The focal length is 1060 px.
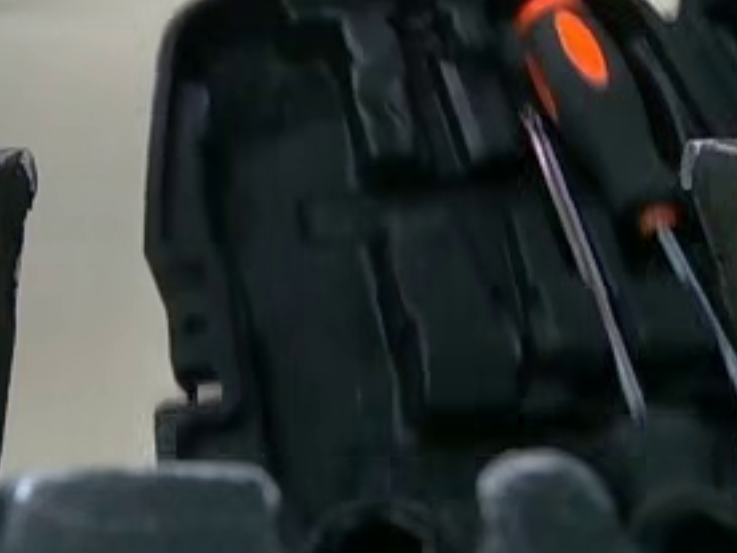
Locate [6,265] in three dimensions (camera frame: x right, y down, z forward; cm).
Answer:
(-3.2, -0.1, 9.2)

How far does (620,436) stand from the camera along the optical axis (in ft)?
0.719

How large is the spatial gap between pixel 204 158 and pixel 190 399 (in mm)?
68

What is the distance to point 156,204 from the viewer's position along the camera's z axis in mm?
236

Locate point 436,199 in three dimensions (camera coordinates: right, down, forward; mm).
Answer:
(17, -20, 266)

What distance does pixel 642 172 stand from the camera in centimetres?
26.1

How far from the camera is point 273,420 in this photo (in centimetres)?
21.7

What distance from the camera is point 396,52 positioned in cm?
28.5

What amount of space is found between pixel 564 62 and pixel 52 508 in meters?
0.250

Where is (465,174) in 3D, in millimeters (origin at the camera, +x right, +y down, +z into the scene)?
(25, -26, 270)

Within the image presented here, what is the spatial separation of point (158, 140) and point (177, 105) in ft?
0.056

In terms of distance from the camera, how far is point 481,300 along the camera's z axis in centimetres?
23.7

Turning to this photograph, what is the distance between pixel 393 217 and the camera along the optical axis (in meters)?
0.253

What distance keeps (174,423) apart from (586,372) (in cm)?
8.6

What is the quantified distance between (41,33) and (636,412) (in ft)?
0.677

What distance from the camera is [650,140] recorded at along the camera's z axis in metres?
0.271

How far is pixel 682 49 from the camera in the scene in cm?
28.7
